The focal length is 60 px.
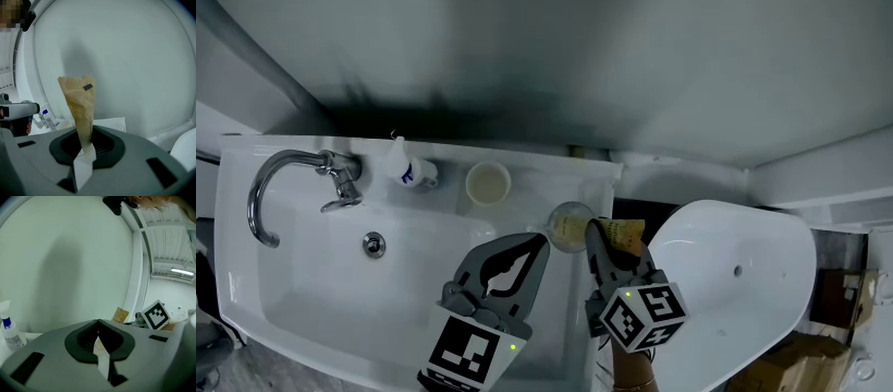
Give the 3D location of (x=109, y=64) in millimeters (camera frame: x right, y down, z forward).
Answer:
(60, -172, 269)

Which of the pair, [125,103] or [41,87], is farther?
[41,87]

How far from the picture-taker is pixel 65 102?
1.443 feet

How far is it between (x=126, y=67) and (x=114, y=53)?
0.286ft

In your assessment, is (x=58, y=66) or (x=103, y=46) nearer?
(x=103, y=46)

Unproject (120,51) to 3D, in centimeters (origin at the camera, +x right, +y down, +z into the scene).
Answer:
(11.6, -22.4, 23.2)

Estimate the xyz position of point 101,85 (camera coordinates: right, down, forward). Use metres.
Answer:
(0.019, -0.070, 0.320)

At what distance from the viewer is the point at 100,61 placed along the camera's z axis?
27.4cm

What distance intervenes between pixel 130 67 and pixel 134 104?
0.202 metres

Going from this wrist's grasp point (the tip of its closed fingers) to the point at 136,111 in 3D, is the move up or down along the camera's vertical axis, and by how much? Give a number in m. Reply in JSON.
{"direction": "down", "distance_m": 0.031}

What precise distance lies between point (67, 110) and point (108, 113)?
34.9 cm

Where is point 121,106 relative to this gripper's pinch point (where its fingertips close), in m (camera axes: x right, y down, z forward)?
(0.155, -0.007, 0.221)

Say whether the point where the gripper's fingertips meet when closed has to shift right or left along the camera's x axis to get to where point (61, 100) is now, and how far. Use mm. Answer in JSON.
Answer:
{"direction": "left", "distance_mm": 310}

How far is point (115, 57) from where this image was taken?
24.9 cm

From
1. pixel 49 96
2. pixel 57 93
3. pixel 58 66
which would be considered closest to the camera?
pixel 58 66

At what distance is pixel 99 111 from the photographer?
1.241ft

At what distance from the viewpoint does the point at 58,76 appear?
1.237 feet

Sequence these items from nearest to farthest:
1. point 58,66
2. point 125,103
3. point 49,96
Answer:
point 125,103
point 58,66
point 49,96

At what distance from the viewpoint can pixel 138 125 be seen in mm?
335

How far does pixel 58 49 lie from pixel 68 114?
54.6 centimetres

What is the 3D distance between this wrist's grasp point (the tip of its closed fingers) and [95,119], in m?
0.311

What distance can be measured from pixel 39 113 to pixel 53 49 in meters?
0.520

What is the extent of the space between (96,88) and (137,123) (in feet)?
1.143

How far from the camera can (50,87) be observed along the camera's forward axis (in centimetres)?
44.8

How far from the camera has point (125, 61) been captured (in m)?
0.244

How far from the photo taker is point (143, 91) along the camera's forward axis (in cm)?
26.6
